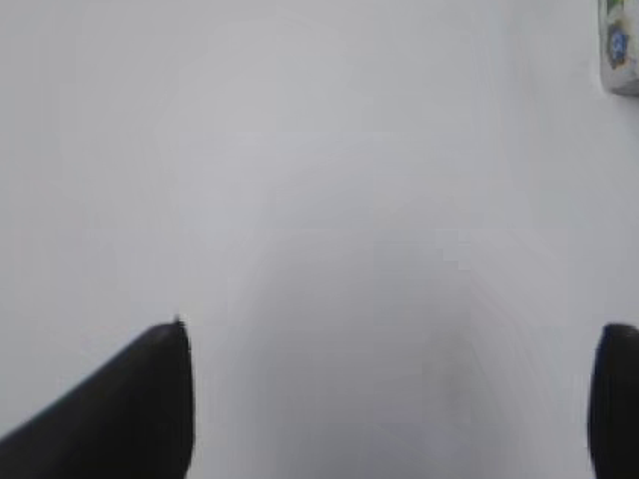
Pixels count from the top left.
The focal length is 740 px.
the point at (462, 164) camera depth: 0.350 m
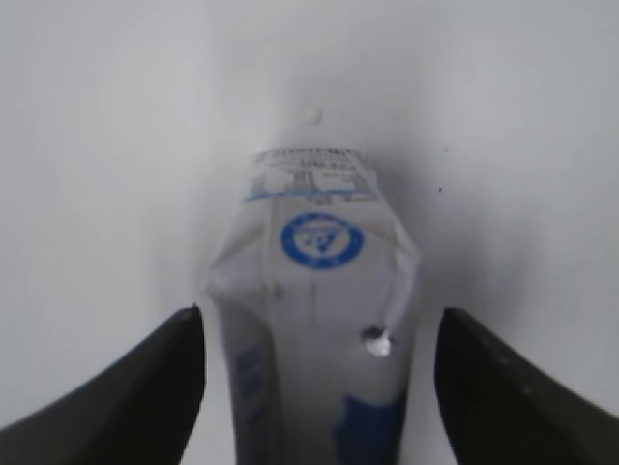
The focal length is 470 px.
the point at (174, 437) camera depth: 0.099 m
